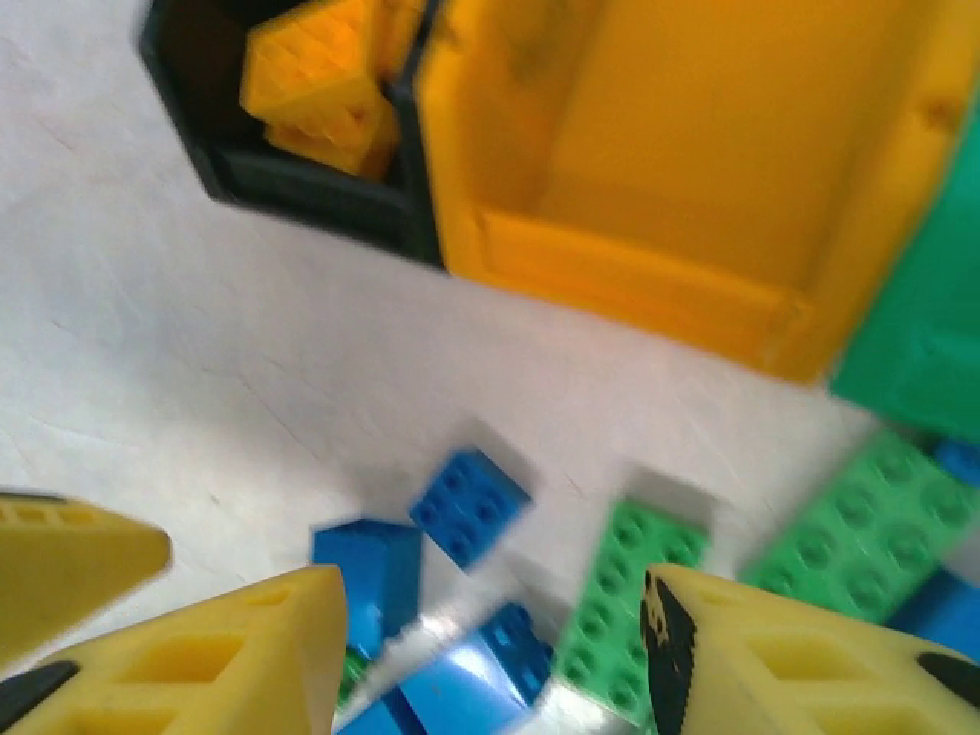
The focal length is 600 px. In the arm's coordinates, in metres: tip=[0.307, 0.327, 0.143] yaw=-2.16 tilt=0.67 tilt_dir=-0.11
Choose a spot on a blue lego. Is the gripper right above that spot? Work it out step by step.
Blue lego: pixel (470, 501)
Going straight down, the gripper lands at: (607, 516)
Offset right in the image ~ -0.047 m
Offset up in the image ~ 0.004 m
Image right, in the arm's axes = (cos(yaw), sin(yaw)) = (cos(-2.16), sin(-2.16)) = (-0.556, -0.831)
Image up, in the arm's axes = (-sin(yaw), cos(yaw)) = (0.831, -0.556)
Move = offset right * image right + offset up * image up = -0.047 * (-0.556, -0.831) + 0.004 * (0.831, -0.556) = (0.029, 0.037) m
Target = tip + move = (0.307, 0.327) + (0.029, 0.037) = (0.336, 0.364) m
Length of the move = sqrt(0.029**2 + 0.037**2) = 0.047 m
Lined up (within 0.02 m)? 0.047 >= 0.02, so no
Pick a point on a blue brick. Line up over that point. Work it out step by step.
Blue brick: pixel (487, 680)
Going straight down, the gripper lands at: (607, 516)
Offset right in the image ~ -0.038 m
Offset up in the image ~ -0.052 m
Image right, in the arm's axes = (cos(yaw), sin(yaw)) = (cos(-2.16), sin(-2.16)) = (-0.556, -0.831)
Image up, in the arm's axes = (-sin(yaw), cos(yaw)) = (0.831, -0.556)
Move = offset right * image right + offset up * image up = -0.038 * (-0.556, -0.831) + (-0.052) * (0.831, -0.556) = (-0.022, 0.060) m
Target = tip + move = (0.307, 0.327) + (-0.022, 0.060) = (0.285, 0.387) m
Length of the move = sqrt((-0.022)**2 + 0.060**2) = 0.064 m
Lined up to begin with (within 0.02 m)? 0.064 >= 0.02, so no
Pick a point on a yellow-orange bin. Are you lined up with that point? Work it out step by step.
Yellow-orange bin: pixel (702, 172)
Going straight down, the gripper lands at: (607, 516)
Offset right in the image ~ 0.035 m
Offset up in the image ~ 0.116 m
Image right, in the arm's axes = (cos(yaw), sin(yaw)) = (cos(-2.16), sin(-2.16)) = (-0.556, -0.831)
Image up, in the arm's axes = (-sin(yaw), cos(yaw)) = (0.831, -0.556)
Move = offset right * image right + offset up * image up = 0.035 * (-0.556, -0.831) + 0.116 * (0.831, -0.556) = (0.077, -0.094) m
Target = tip + move = (0.307, 0.327) + (0.077, -0.094) = (0.384, 0.233) m
Length of the move = sqrt(0.077**2 + (-0.094)**2) = 0.122 m
Lined up (within 0.02 m)? 0.122 >= 0.02, so no
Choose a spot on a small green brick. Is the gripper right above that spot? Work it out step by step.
Small green brick: pixel (882, 524)
Going straight down, the gripper lands at: (607, 516)
Offset right in the image ~ 0.078 m
Offset up in the image ~ 0.000 m
Image right, in the arm's axes = (cos(yaw), sin(yaw)) = (cos(-2.16), sin(-2.16)) = (-0.556, -0.831)
Image up, in the arm's axes = (-sin(yaw), cos(yaw)) = (0.831, -0.556)
Move = offset right * image right + offset up * image up = 0.078 * (-0.556, -0.831) + 0.000 * (0.831, -0.556) = (-0.043, -0.065) m
Target = tip + move = (0.307, 0.327) + (-0.043, -0.065) = (0.264, 0.262) m
Length of the move = sqrt((-0.043)**2 + (-0.065)**2) = 0.078 m
Lined up (within 0.02 m)? 0.078 >= 0.02, so no
